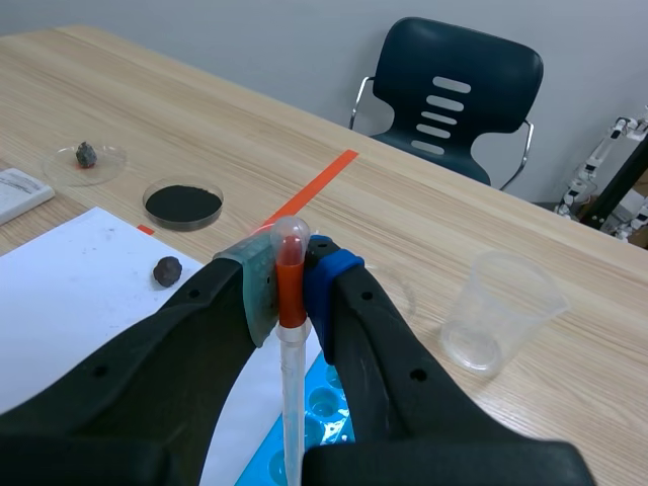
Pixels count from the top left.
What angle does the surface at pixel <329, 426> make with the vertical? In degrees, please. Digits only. 87
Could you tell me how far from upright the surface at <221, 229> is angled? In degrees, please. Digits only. 90
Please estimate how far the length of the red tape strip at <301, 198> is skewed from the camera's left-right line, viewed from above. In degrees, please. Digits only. 60
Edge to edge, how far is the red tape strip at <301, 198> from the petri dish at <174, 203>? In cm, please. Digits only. 5.2
